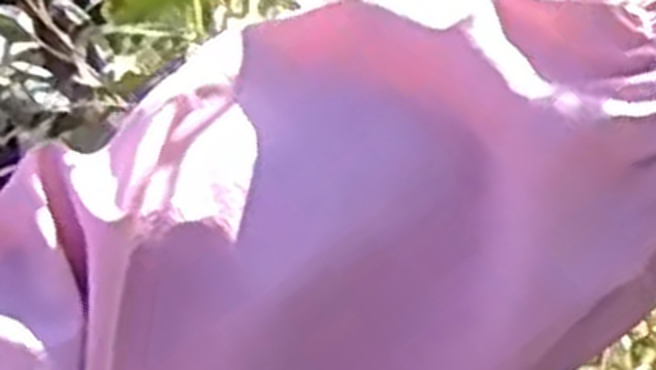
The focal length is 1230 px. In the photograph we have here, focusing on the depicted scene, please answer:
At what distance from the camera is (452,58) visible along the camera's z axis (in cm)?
27.7

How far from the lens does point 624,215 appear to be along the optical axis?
0.912 feet

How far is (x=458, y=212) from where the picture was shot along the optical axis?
0.280 m

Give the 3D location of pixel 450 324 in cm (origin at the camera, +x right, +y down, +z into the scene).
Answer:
(2.8, 3.2, 28.8)

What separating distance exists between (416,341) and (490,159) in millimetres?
47

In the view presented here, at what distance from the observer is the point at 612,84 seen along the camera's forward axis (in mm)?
277

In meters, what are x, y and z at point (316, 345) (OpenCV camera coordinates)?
(-0.003, 0.037, 0.290)

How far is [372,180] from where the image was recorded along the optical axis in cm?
28.6

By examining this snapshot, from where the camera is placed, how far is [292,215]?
28.9 cm

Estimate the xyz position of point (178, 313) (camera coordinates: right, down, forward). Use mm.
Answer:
(-35, 29, 287)

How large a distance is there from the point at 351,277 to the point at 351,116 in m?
0.038

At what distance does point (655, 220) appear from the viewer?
0.280 meters

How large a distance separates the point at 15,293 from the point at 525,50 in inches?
5.02

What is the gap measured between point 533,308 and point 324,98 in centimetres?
6.9

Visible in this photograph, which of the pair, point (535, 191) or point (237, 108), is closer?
point (535, 191)

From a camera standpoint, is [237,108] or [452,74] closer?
[452,74]

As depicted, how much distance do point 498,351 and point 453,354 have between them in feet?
0.034

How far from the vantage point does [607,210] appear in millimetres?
277

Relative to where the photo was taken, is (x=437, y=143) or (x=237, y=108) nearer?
(x=437, y=143)

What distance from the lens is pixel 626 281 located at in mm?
285

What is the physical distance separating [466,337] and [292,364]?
4.1 cm
